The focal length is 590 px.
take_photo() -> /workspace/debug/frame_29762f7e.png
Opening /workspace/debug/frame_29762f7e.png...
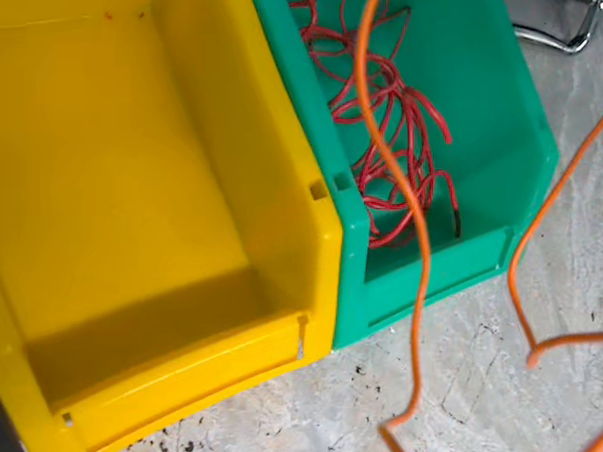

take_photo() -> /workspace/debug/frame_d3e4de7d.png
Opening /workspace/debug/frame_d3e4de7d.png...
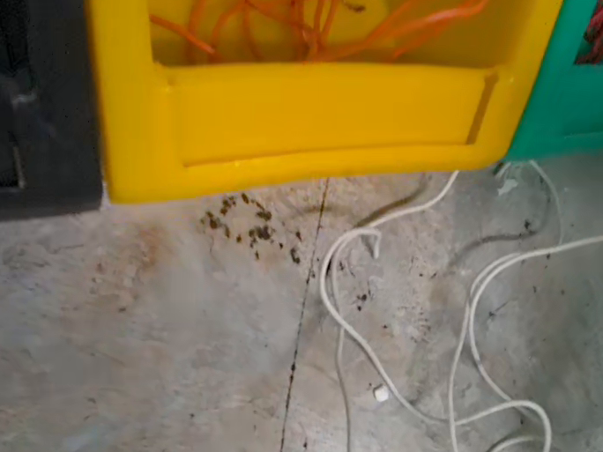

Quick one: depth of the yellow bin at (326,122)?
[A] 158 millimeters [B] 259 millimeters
[A]

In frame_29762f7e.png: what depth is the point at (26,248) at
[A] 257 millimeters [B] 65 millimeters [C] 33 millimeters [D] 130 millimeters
[A]

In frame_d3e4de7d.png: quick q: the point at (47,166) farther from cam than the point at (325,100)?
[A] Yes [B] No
[B]

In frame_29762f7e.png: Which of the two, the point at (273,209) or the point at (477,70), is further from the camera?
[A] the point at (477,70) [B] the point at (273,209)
[A]

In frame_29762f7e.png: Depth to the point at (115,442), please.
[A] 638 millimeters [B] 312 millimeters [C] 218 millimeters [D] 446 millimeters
[C]

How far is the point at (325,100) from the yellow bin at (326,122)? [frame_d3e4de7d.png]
6 millimeters.

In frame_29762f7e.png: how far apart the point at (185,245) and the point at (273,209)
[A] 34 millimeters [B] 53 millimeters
[B]

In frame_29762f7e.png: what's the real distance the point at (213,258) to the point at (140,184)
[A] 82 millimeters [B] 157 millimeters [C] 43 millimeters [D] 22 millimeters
[C]

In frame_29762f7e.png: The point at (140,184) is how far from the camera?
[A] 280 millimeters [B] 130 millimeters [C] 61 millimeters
[A]

